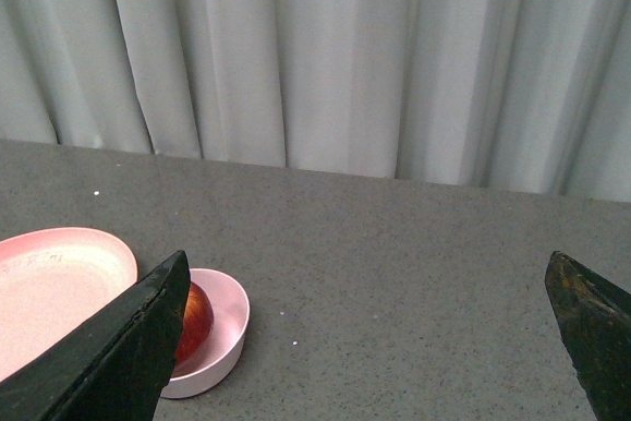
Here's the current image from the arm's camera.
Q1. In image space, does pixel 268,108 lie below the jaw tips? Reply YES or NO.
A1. NO.

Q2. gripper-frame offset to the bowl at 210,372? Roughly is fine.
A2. Move 10 centimeters left, 26 centimeters down and 15 centimeters forward.

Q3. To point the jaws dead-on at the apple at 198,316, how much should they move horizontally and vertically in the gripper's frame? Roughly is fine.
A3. Move 12 centimeters left and 23 centimeters down.

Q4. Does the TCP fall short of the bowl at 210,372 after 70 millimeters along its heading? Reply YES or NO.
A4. YES

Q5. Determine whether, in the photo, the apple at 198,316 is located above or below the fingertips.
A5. In the photo, the apple at 198,316 is below the fingertips.

